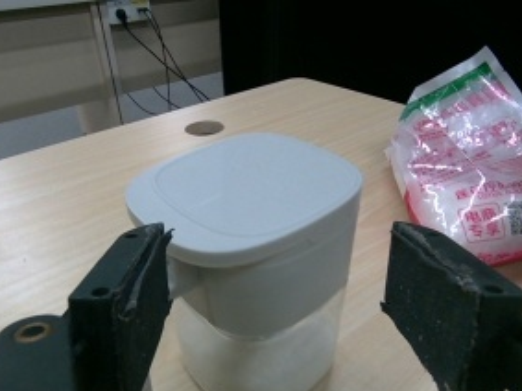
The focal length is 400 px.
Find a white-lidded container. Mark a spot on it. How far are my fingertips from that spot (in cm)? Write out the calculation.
Where the fingertips would meet: pixel (281, 248), depth ≈ 11.4 cm
White-lidded container: pixel (251, 268), depth ≈ 13.6 cm
Ahead = object depth − fingertip depth = 13.6 − 11.4 = 2.2 cm
Right of the fingertips ≈ -0.8 cm
Down from the fingertips ≈ 0.8 cm
Total distance = √(ahead² + right² + down²) = √(2.2² + (-0.8)² + 0.8²) = 2.5 cm
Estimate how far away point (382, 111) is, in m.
0.55
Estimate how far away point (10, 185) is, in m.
0.39
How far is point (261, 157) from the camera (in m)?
0.18
